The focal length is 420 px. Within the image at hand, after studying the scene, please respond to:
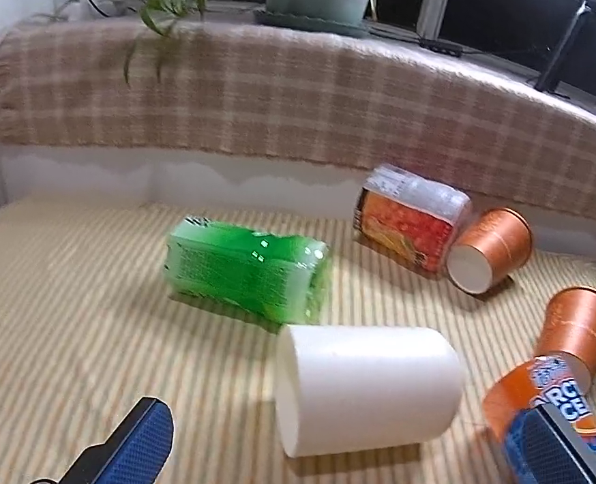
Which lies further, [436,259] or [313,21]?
[313,21]

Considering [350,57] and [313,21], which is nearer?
[350,57]

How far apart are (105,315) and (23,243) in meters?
0.16

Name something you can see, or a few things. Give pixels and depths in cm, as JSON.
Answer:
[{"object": "white cup", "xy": [366, 390], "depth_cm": 19.7}, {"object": "striped cloth", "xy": [22, 331], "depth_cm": 27.1}]

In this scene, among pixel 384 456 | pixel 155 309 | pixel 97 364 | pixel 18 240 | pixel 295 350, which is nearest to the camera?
pixel 295 350

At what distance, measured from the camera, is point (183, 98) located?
0.41m

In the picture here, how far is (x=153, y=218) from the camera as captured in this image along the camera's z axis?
0.43m

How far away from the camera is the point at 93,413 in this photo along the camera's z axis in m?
0.23

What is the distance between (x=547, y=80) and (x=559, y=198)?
0.508 feet

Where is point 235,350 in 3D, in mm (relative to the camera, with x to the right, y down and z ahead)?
(-45, 77, 292)

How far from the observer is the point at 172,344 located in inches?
11.30

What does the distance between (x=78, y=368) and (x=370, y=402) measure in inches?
7.81

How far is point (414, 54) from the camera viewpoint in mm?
428

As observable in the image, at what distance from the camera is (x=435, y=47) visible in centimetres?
59.0

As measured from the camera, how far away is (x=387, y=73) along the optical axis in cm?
39.1

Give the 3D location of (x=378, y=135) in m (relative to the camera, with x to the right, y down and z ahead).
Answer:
(0.083, -0.113, 0.427)

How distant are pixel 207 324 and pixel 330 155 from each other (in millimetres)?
226

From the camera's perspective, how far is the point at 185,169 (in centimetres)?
45.0
